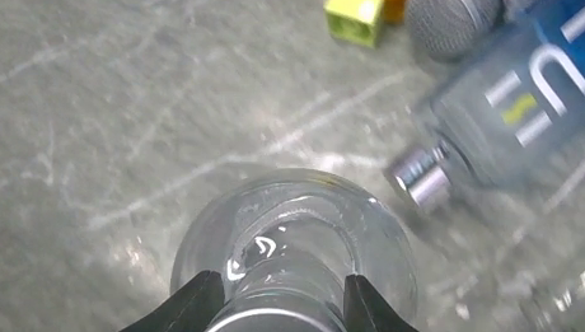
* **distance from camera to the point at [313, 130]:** 14.2 in
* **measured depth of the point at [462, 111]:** 10.5 in
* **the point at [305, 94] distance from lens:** 14.4 in
